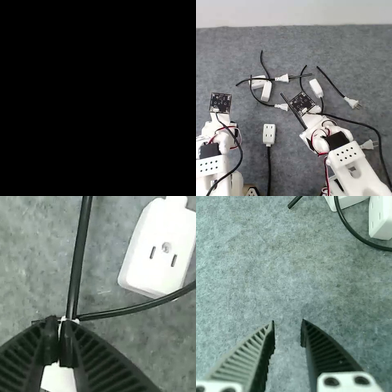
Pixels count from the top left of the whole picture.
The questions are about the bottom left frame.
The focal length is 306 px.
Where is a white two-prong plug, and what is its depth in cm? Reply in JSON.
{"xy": [59, 381], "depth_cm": 13.7}
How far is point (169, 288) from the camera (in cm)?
15.5
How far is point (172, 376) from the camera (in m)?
0.176
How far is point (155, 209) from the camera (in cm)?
15.8
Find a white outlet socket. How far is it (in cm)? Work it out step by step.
Position in the image: (159, 254)
Edge pixels: (132, 234), (192, 254)
Span in pixels = sqrt((192 - 132)^2 + (254 - 234)^2) = 63 px
Actual span: about 3.2 cm
Distance from the camera = focal length * actual span / span in pixels = 306 * 3.2 / 63 = 15.5 cm
